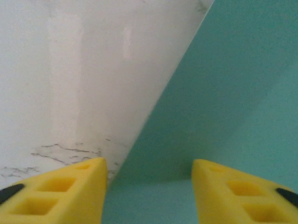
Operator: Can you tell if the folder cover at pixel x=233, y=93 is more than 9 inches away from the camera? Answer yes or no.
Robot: No
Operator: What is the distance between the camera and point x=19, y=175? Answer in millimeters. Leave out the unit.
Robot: 101
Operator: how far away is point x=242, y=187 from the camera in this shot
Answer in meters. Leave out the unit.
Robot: 0.071
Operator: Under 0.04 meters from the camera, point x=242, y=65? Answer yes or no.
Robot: No
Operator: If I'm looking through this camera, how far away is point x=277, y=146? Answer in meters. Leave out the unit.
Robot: 0.111
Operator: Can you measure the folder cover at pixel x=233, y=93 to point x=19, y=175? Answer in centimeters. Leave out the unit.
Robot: 12.8
